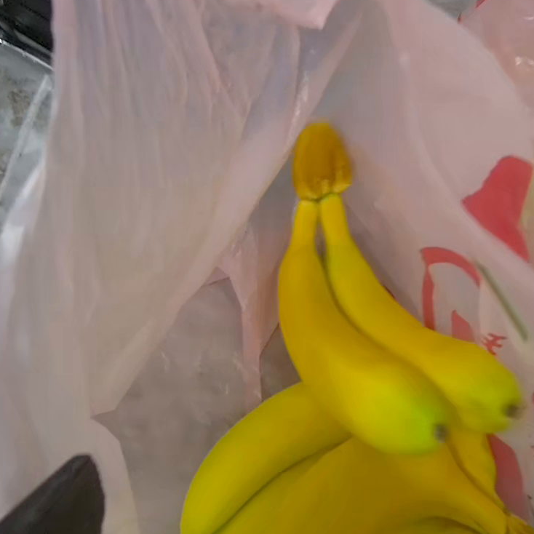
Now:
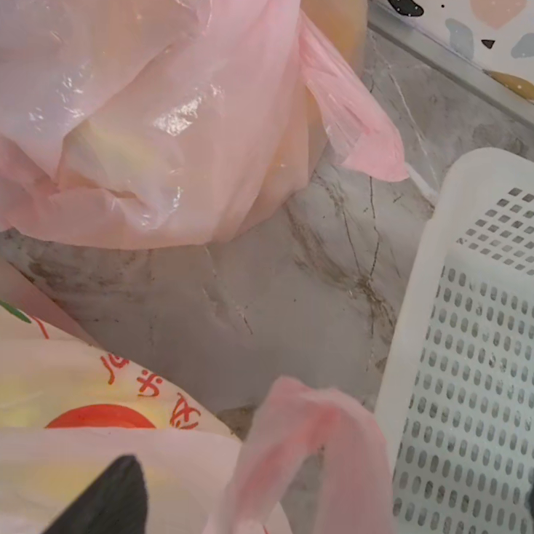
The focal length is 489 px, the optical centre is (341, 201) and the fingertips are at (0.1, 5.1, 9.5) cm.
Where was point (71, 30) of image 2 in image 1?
out of view
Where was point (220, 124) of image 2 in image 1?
out of view
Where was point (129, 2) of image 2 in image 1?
out of view
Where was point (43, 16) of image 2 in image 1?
[525, 51]
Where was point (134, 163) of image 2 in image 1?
out of view
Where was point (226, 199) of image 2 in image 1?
out of view
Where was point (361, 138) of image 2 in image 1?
out of view
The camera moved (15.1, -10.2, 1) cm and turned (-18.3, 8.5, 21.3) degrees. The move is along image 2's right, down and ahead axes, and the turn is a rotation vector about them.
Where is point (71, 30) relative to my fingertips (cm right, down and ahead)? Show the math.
Same point in image 1: out of view, so can't triangulate
Estimated depth ≈ 22.7 cm
Right of the camera ≈ -12.5 cm
Down from the camera ≈ -7.4 cm
From the fingertips = (right, down, depth) - fingertips = (-12.5, -7.4, 22.7) - (0.1, 5.1, 9.5) = (-12.6, -12.5, 13.2) cm
Is that point where the fingertips would close? no
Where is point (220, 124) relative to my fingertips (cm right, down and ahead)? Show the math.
Same point in image 1: out of view, so can't triangulate
Estimated depth ≈ 24.0 cm
Right of the camera ≈ -6.0 cm
Down from the camera ≈ -3.6 cm
From the fingertips = (right, down, depth) - fingertips = (-6.0, -3.6, 24.0) - (0.1, 5.1, 9.5) = (-6.1, -8.7, 14.5) cm
Is that point where the fingertips would close? no
